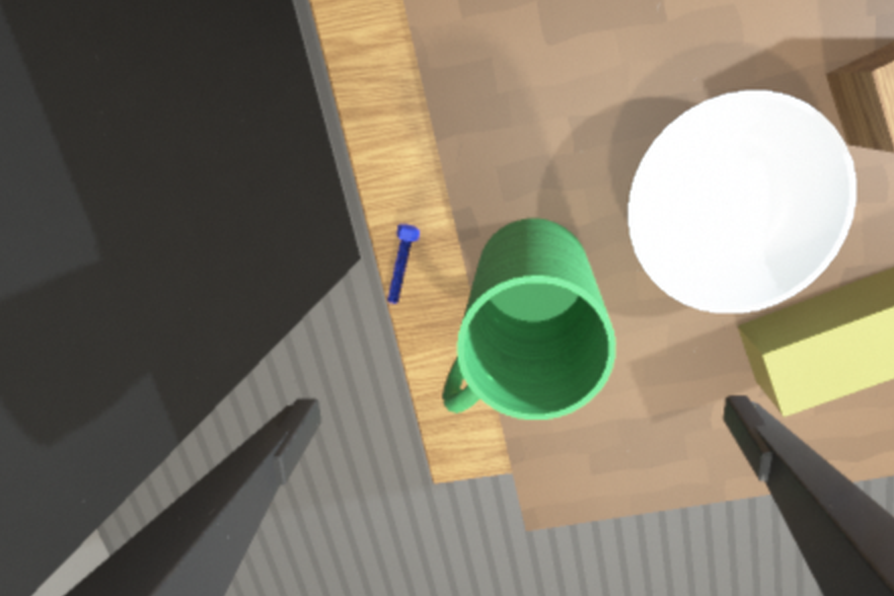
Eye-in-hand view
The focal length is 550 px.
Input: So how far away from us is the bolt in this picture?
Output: That's 35.1 cm.
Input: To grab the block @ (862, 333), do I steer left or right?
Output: Right, I think.
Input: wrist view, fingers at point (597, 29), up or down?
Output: Move up in the image.
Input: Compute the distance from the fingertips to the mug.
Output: It's 20.9 cm.
